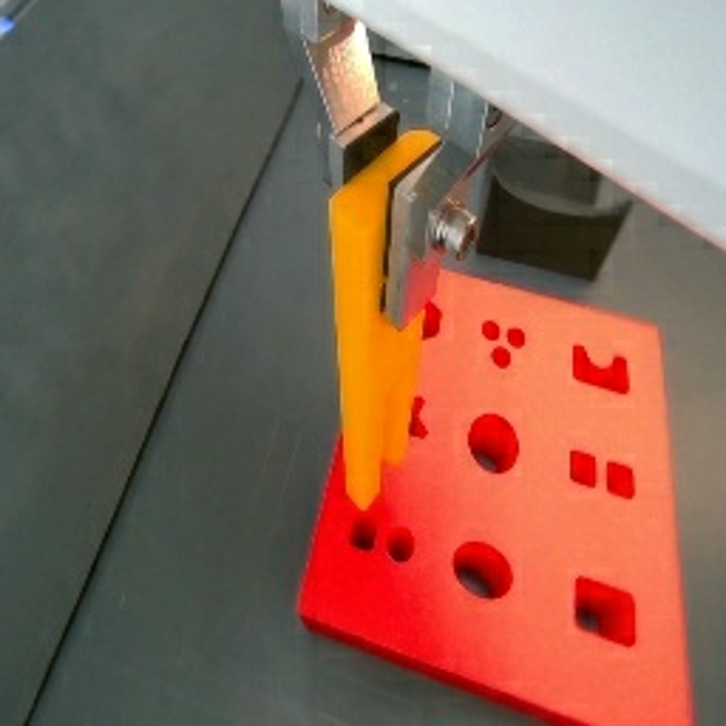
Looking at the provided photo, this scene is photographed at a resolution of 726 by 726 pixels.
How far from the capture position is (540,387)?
334 millimetres

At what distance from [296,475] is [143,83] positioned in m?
0.306

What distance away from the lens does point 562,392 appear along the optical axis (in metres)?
0.331

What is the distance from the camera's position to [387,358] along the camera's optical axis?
0.538 ft

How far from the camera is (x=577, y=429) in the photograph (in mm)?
319

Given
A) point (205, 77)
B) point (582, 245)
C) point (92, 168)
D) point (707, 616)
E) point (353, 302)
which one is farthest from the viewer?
point (205, 77)

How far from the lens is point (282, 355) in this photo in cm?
40.8

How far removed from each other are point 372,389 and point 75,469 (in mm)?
274

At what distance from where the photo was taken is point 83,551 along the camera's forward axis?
325mm

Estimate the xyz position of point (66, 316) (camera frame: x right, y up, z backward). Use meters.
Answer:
(-0.220, 0.029, -0.336)

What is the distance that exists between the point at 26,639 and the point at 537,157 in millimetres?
542

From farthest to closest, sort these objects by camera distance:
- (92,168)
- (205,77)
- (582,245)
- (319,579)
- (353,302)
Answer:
(205,77) → (582,245) → (92,168) → (319,579) → (353,302)

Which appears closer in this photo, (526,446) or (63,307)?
(526,446)

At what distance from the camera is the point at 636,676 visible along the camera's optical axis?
255 millimetres

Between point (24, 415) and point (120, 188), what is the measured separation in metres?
0.161

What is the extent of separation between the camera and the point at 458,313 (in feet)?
1.191

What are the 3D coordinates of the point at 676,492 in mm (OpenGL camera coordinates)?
(256, -75, -350)

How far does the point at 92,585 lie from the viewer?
329 millimetres

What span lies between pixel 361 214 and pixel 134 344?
314 mm

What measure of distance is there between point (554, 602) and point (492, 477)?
0.068 m

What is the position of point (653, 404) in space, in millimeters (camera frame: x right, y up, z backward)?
(222, -21, -326)

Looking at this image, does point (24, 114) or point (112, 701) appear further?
point (24, 114)

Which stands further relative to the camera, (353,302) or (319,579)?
(319,579)
